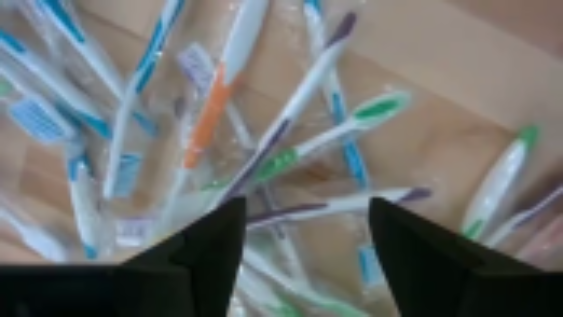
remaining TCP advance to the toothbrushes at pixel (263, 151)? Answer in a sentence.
The approach-axis offset between the TCP and the toothbrushes at pixel (263, 151) is 64 mm.
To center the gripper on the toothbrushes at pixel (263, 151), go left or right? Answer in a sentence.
To grasp the toothbrushes at pixel (263, 151), the jaws have to slide left.
